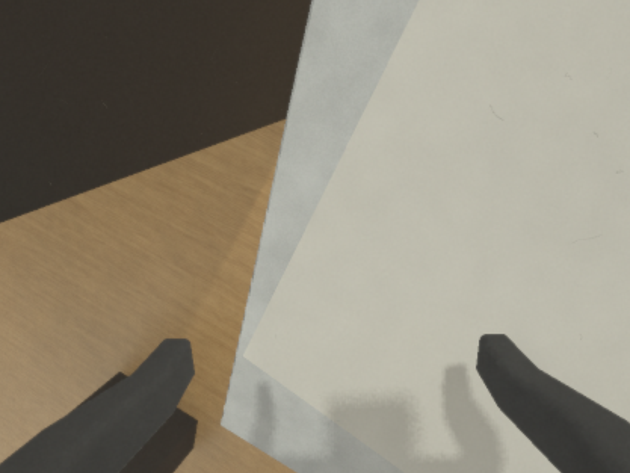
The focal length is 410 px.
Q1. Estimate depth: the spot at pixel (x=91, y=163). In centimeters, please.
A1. 55.3 cm

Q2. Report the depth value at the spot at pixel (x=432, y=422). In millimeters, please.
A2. 228 mm

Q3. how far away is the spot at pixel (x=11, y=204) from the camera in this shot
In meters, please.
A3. 0.481 m

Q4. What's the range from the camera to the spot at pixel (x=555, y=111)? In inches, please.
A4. 5.6 in

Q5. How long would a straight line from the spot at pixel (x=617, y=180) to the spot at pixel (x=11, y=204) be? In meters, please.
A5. 0.556 m

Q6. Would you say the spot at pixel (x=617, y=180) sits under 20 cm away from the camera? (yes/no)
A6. yes

